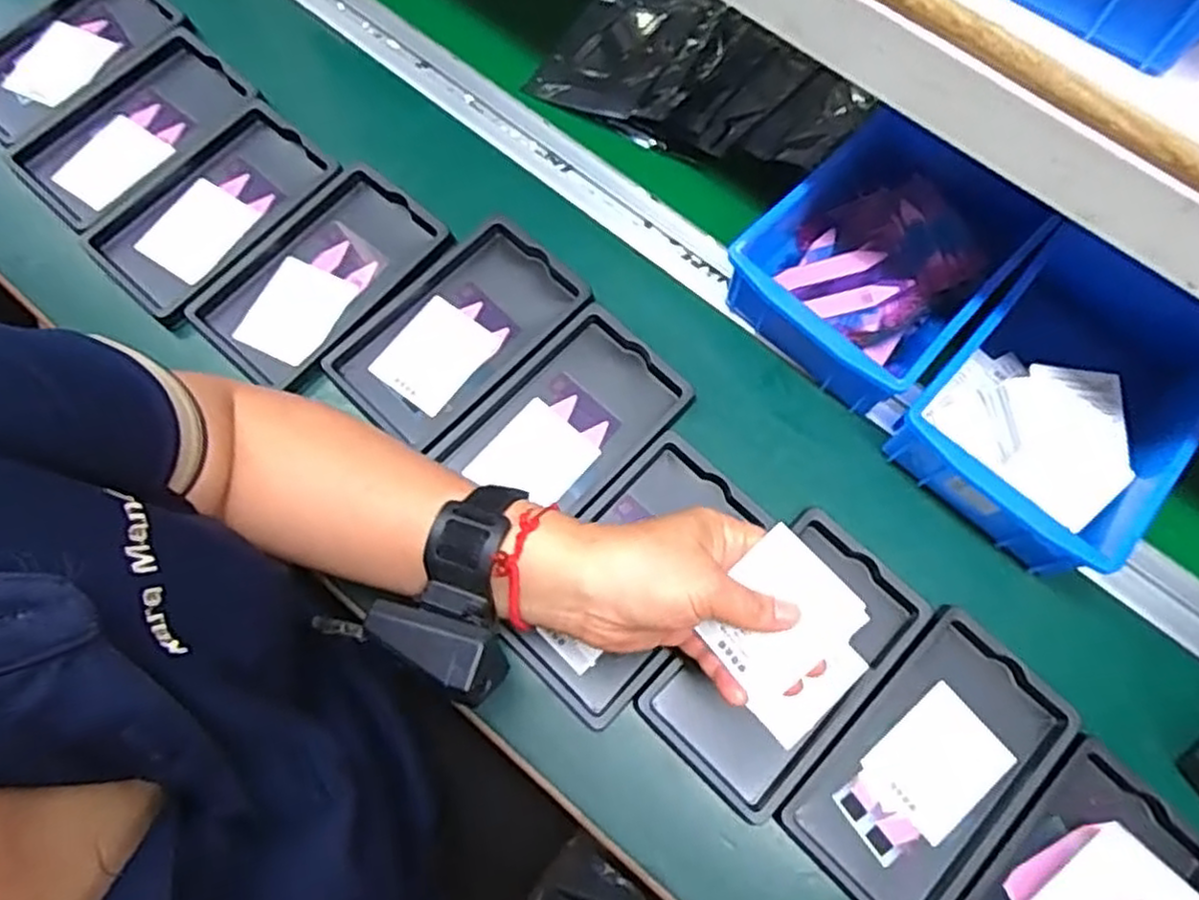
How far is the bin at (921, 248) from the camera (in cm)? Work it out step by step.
Edges: (965, 155), (788, 357)
True span ≈ 17.4 cm
Span in pixels = √((965 − 788)² + (357 − 155)²) = 269 px
Focal length ≈ 750 px
Distance = focal length × true span ÷ span in pixels = 750 × 17.4 ÷ 269 = 48.5 cm
